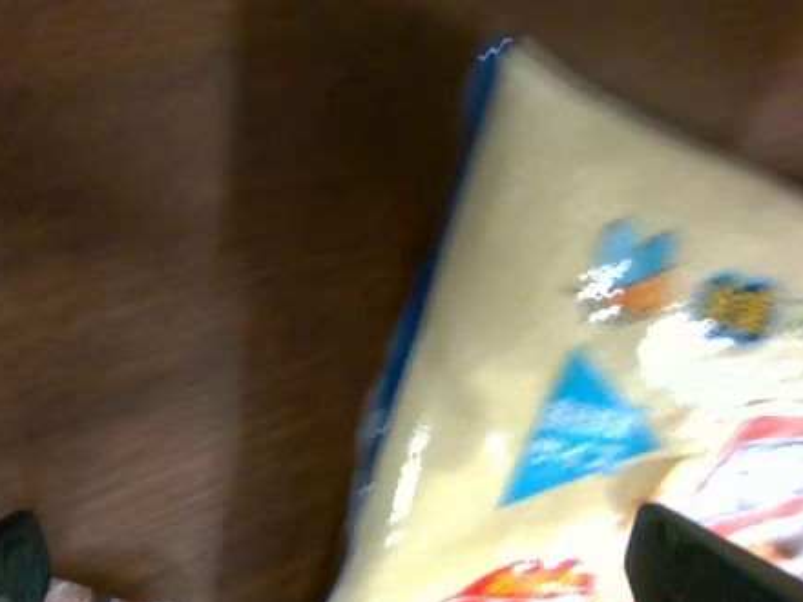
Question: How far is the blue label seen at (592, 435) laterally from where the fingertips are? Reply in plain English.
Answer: 0.06 m right.

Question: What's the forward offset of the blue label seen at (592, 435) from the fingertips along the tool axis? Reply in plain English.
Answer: 0.04 m in the pointing direction.

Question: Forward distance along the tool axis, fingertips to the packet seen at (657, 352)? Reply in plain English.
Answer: Close to 0.04 m.

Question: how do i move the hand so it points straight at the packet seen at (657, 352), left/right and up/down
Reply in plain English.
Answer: 0.07 m right and 0.01 m up, then it's aligned.

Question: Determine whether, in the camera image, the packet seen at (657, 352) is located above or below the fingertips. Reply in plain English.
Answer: The packet seen at (657, 352) appears above the fingertips in the camera image.

